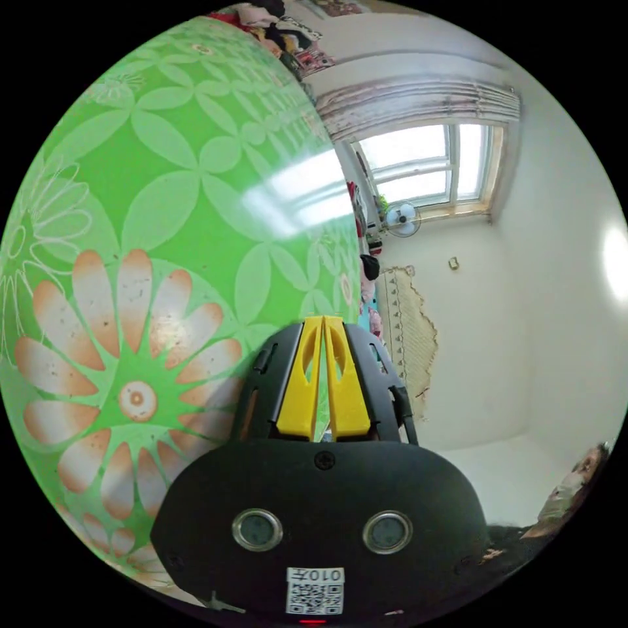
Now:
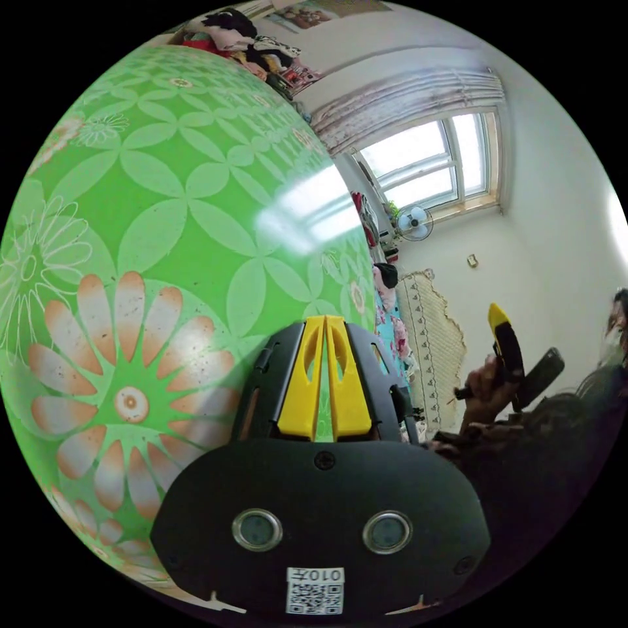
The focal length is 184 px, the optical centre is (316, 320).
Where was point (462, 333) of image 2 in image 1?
[436, 331]
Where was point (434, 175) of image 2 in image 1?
[429, 176]
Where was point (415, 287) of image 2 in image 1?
[395, 281]
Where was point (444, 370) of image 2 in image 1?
[415, 364]
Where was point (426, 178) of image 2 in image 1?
[421, 177]
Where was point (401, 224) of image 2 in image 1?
[389, 218]
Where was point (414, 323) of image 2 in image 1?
[390, 316]
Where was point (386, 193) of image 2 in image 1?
[379, 187]
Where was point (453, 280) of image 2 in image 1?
[433, 280]
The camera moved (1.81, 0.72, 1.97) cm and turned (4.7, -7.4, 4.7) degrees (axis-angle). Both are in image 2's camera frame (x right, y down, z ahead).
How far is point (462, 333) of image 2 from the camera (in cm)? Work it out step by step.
Same point in image 1: (436, 331)
Lens distortion: too large to triangulate
Depth by eye ≈ 224.6 cm
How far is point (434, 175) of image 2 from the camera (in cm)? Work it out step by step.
Same point in image 1: (429, 176)
Lens distortion: too large to triangulate
Depth by eye ≈ 226.8 cm
